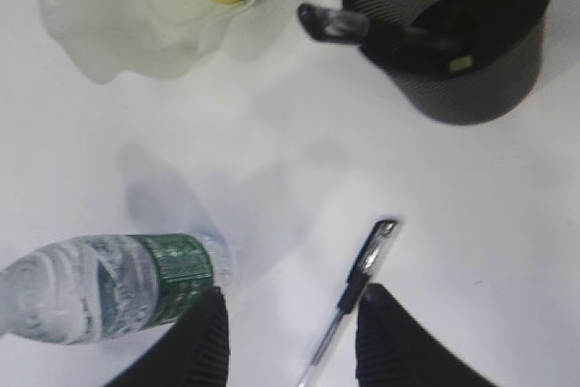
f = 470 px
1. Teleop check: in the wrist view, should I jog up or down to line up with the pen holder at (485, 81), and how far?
Jog 1.4 in up.
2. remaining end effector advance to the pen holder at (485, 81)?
That'd be 4.0 in.
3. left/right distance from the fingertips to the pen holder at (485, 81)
3.4 in right.
